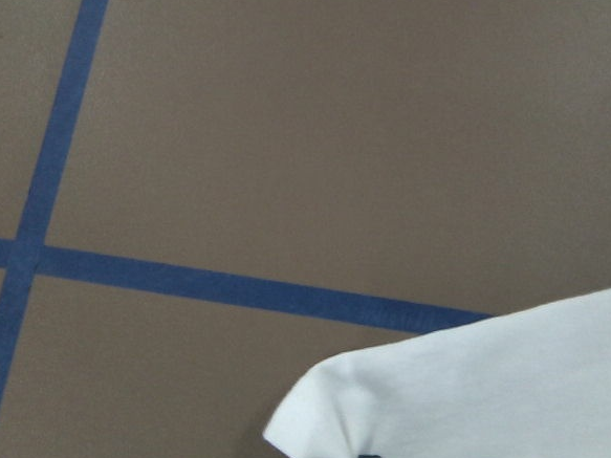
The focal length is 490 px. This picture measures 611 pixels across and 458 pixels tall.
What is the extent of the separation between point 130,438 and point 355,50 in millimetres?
152

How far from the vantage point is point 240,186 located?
16.9 cm

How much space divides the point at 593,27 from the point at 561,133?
0.045 m

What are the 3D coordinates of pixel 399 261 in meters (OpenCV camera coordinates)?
(0.032, 0.011, 0.163)

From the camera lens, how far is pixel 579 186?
0.166 meters

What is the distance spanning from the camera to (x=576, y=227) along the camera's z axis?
0.164 metres

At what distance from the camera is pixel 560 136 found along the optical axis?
0.557 feet

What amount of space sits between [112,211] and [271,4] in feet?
0.312

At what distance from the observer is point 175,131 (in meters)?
0.173

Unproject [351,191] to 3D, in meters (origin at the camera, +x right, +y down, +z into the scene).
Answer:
(0.016, -0.013, 0.168)

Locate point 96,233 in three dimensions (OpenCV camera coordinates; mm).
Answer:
(-71, 1, 167)

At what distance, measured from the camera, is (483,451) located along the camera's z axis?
150 millimetres

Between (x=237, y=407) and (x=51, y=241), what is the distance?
0.083m

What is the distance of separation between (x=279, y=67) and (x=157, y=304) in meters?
0.093

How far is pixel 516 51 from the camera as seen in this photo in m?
0.176

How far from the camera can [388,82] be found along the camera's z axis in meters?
0.175

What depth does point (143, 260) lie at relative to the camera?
0.165m

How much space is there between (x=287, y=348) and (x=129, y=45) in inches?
4.85
